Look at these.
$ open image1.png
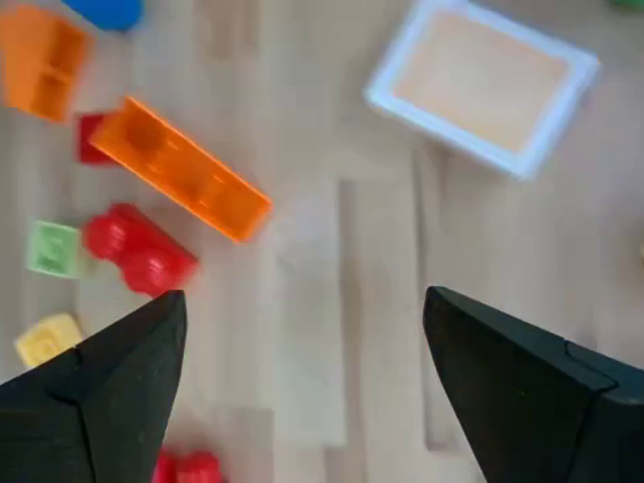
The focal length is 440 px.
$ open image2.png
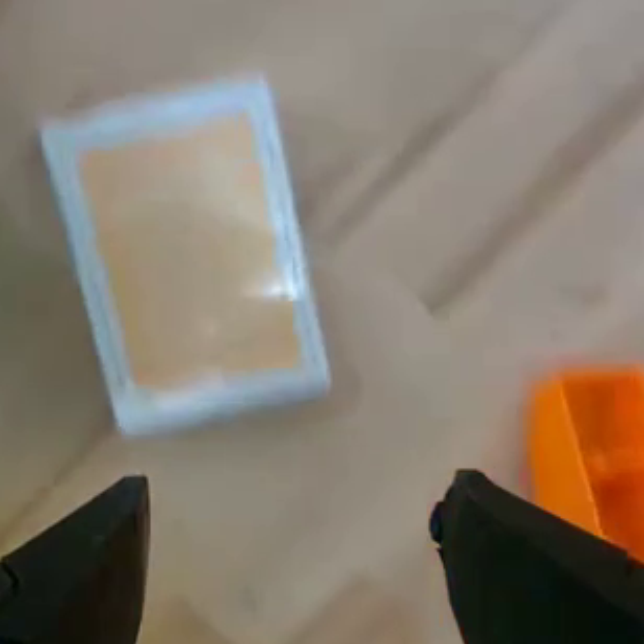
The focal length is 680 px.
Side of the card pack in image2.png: left.
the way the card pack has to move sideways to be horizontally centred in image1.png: left.
